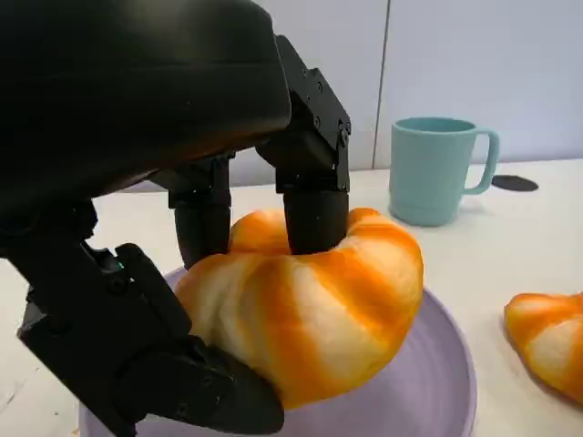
What depth does the camera see the mug at? Report lengths in millimetres. Return JSON.
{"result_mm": 329}
More than 75 millimetres wide: is that true of the mug? Return JSON.
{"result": true}
